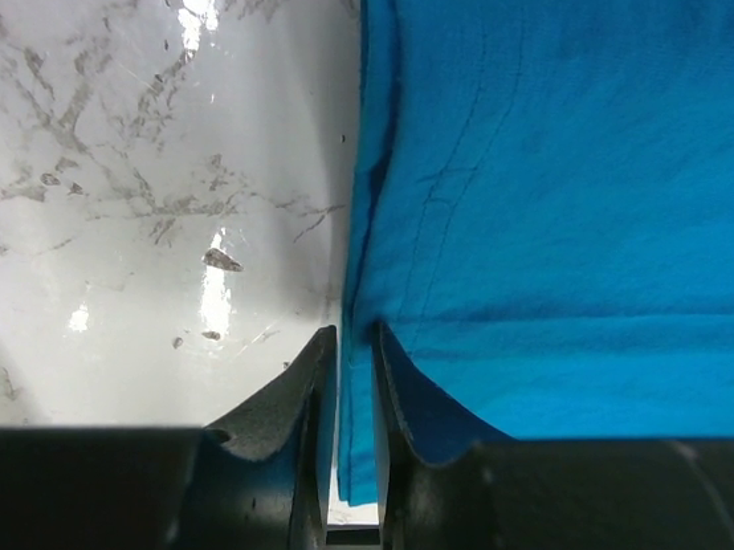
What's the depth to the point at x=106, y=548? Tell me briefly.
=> 29 mm or so.
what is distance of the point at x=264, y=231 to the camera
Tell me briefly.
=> Somewhere near 129 mm.
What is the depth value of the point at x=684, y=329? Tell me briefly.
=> Approximately 169 mm.
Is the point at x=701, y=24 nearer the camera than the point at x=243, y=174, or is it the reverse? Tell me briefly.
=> The point at x=701, y=24, I think.
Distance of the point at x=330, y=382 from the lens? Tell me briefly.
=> About 119 mm.
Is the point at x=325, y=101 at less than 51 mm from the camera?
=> no
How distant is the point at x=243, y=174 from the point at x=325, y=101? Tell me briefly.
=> Around 26 mm, point to point.
